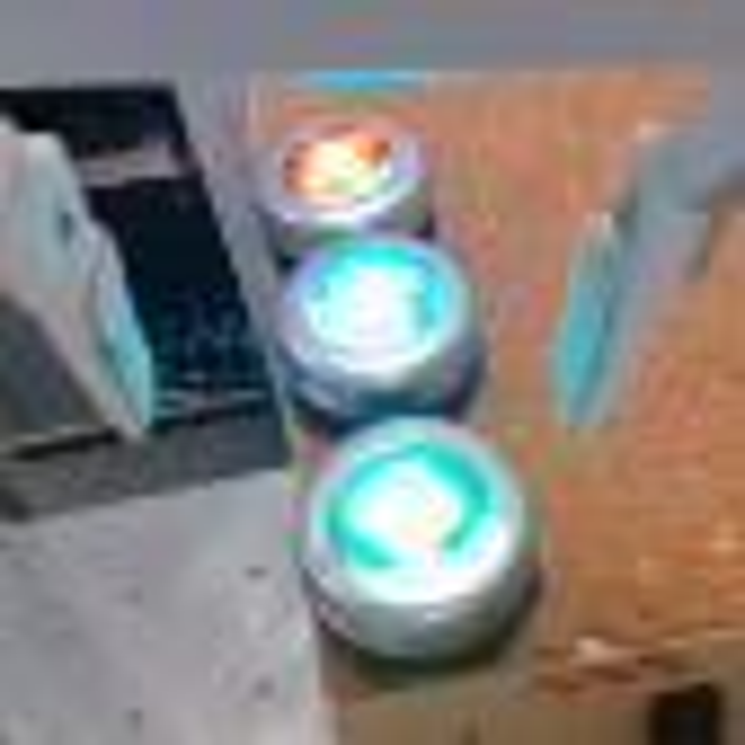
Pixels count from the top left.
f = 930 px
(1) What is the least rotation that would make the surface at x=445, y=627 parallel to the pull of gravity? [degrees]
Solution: 22
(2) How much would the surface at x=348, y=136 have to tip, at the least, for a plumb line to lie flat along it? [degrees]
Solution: 85
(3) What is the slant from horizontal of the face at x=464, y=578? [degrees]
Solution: 26
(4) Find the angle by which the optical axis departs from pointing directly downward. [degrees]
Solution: 39
